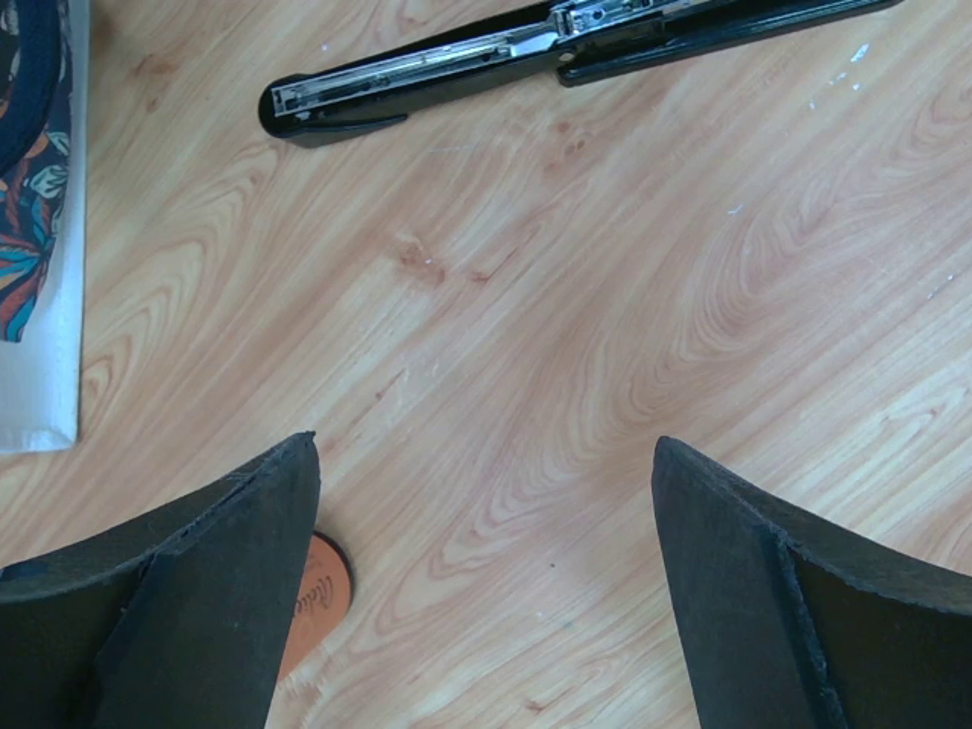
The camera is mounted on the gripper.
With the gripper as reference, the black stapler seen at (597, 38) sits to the right.
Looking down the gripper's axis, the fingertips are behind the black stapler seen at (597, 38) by 19.8 cm.
